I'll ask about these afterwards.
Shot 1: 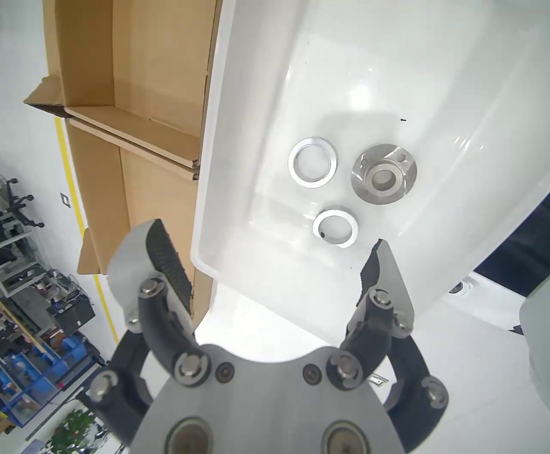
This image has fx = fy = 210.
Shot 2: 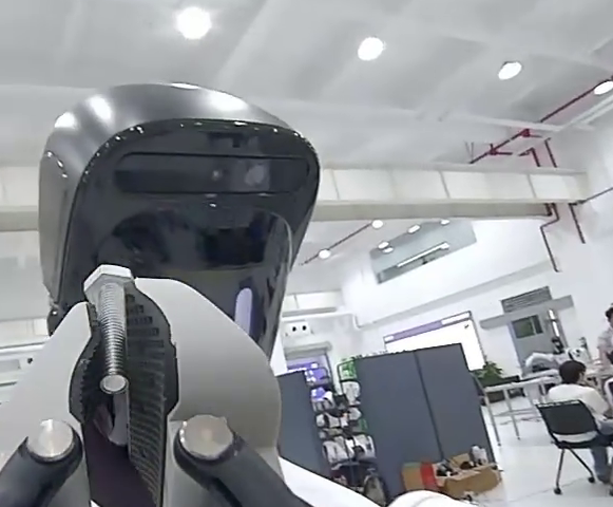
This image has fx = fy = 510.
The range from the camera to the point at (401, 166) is 680.1 centimeters.
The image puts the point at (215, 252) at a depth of 28.2 centimeters.
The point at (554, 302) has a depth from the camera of 690.7 centimeters.
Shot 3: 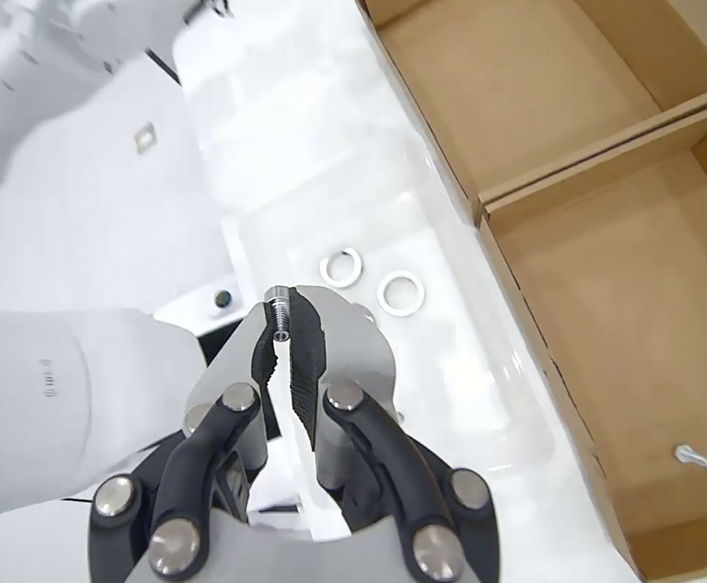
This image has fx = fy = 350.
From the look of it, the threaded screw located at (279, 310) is 12.3 centimeters from the camera.
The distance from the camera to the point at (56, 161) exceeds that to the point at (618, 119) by 155.7 centimeters.
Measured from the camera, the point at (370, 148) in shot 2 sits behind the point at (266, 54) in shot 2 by 179.3 centimeters.
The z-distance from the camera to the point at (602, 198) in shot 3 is 35.8 centimeters.
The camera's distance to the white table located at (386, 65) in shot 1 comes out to 16.0 centimeters.
